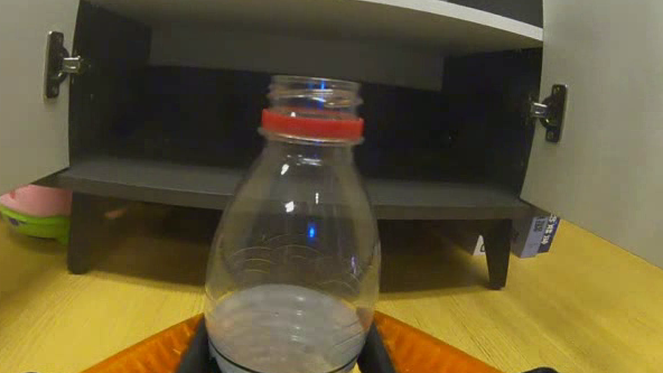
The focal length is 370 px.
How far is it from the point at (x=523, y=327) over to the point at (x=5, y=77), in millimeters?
Approximately 519 mm
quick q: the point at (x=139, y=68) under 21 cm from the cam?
No
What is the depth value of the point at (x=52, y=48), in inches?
Approximately 7.6 in
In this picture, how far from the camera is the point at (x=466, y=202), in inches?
Approximately 12.7 in
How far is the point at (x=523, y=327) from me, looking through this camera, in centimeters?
Approximately 31.8 cm
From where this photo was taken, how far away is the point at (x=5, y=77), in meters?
Approximately 0.152 m
